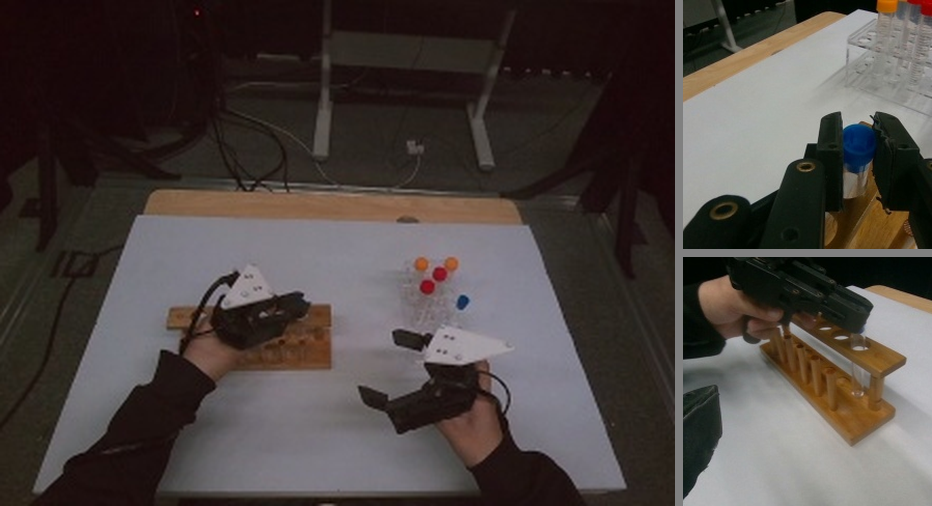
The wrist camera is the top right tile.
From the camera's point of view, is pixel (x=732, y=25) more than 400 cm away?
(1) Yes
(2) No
2
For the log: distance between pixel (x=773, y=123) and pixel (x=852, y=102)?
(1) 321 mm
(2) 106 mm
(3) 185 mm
2
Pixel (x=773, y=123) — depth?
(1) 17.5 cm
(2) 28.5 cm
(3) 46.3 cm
2
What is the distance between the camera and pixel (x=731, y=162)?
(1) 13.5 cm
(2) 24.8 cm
2
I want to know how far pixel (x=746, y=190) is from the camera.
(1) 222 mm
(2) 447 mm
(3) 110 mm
1
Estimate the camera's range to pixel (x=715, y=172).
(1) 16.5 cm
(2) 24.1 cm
2
